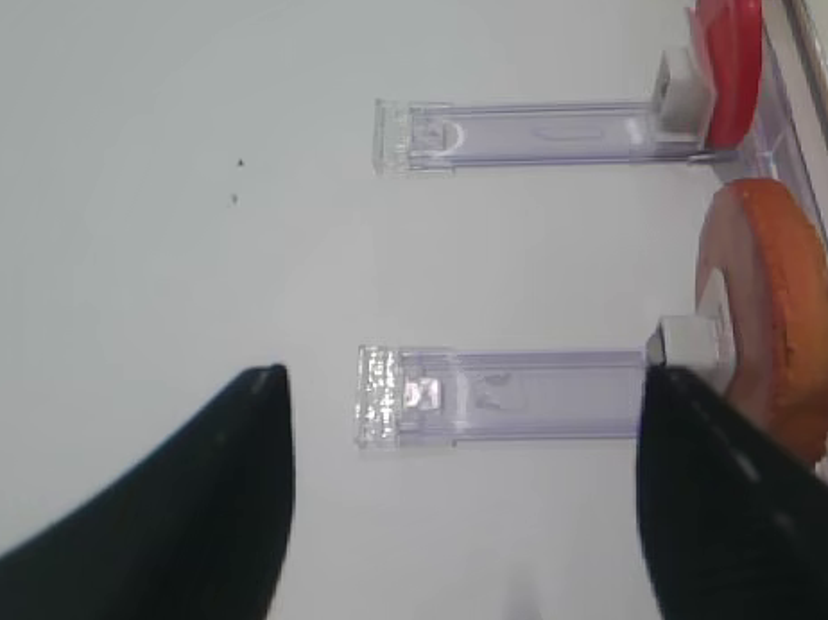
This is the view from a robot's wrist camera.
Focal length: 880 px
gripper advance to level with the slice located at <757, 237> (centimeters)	13
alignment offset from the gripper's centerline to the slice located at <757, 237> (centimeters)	9 right, 4 down
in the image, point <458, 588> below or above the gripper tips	below
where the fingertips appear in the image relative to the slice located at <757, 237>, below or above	below
